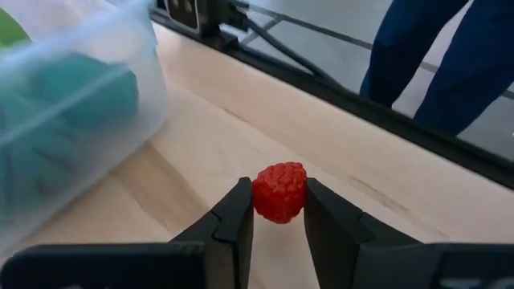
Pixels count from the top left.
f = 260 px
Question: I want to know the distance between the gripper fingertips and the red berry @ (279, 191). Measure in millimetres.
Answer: 13

